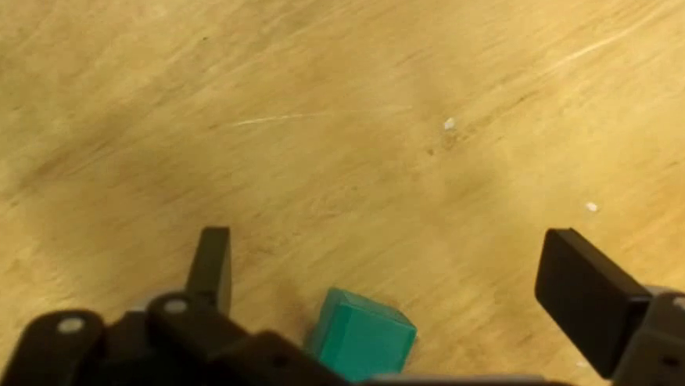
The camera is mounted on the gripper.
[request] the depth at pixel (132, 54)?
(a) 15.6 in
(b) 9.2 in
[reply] b
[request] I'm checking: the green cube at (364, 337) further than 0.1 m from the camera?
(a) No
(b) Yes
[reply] b
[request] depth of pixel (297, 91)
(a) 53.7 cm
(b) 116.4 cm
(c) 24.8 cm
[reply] c
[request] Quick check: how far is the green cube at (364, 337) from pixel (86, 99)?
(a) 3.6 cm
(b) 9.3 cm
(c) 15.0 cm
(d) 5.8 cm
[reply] c
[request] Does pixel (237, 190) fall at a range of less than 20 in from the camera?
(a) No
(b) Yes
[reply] b
